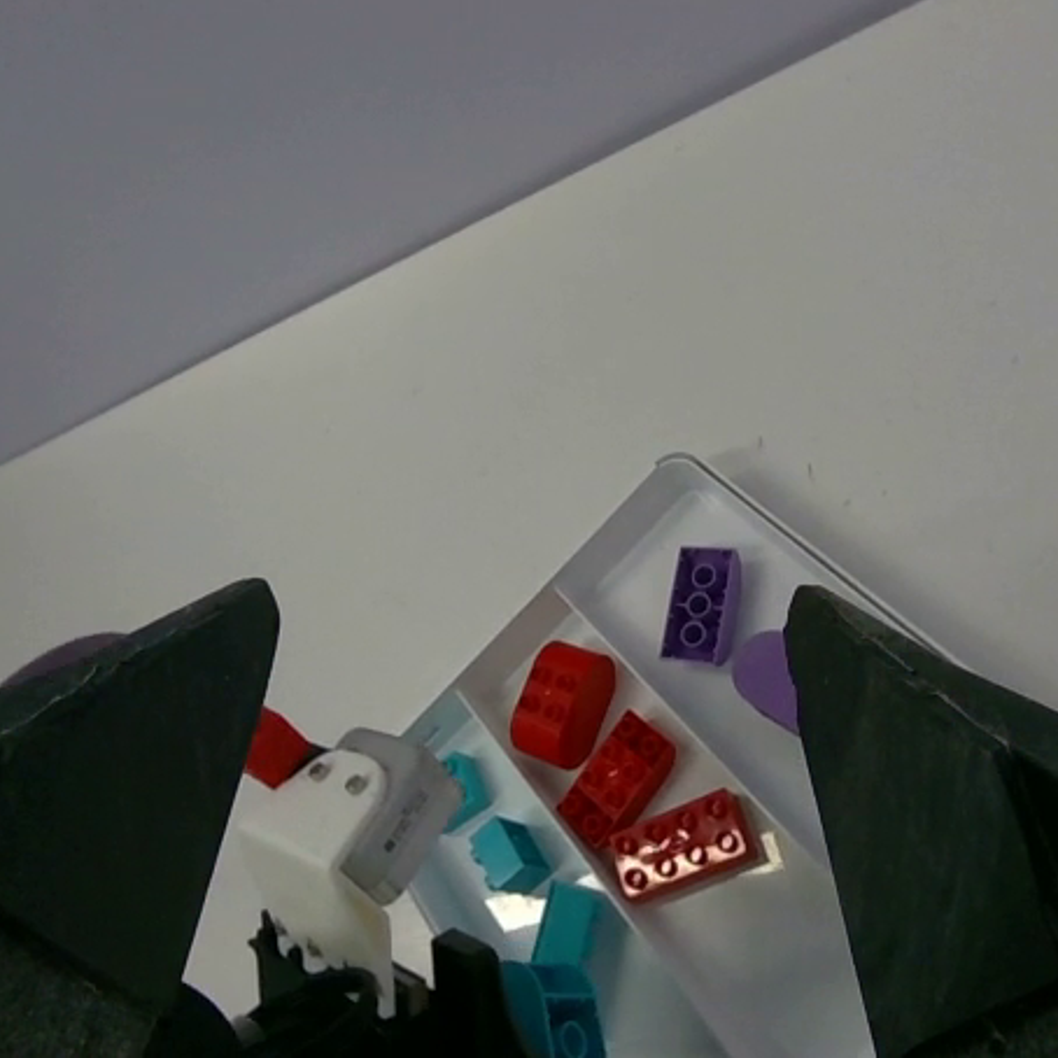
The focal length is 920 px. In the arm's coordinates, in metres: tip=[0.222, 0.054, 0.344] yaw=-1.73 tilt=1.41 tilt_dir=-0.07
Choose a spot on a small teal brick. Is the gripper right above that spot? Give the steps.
Small teal brick: pixel (502, 847)
Going straight down, the gripper lands at: (912, 863)
Error right in the image ≈ -0.188 m
Error up in the image ≈ 0.013 m
Image right, in the arm's axes = (cos(yaw), sin(yaw)) = (cos(-1.73), sin(-1.73)) = (-0.159, -0.987)
Image up, in the arm's axes = (-sin(yaw), cos(yaw)) = (0.987, -0.159)
Move = error right · image right + error up · image up = -0.188 · (-0.159, -0.987) + 0.013 · (0.987, -0.159) = (0.043, 0.183) m
Target = tip + move = (0.222, 0.054) + (0.043, 0.183) = (0.265, 0.237) m
Distance to move = √(0.043² + 0.183²) = 0.188 m
Lined up (within 0.02 m)? 0.188 ≥ 0.02, so no
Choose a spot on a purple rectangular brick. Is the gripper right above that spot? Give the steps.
Purple rectangular brick: pixel (709, 574)
Going straight down, the gripper lands at: (912, 863)
Error right in the image ≈ -0.076 m
Error up in the image ≈ 0.147 m
Image right, in the arm's axes = (cos(yaw), sin(yaw)) = (cos(-1.73), sin(-1.73)) = (-0.159, -0.987)
Image up, in the arm's axes = (-sin(yaw), cos(yaw)) = (0.987, -0.159)
Move = error right · image right + error up · image up = -0.076 · (-0.159, -0.987) + 0.147 · (0.987, -0.159) = (0.157, 0.052) m
Target = tip + move = (0.222, 0.054) + (0.157, 0.052) = (0.379, 0.106) m
Distance to move = √(0.157² + 0.052²) = 0.165 m
Lined up (within 0.02 m)? 0.165 ≥ 0.02, so no
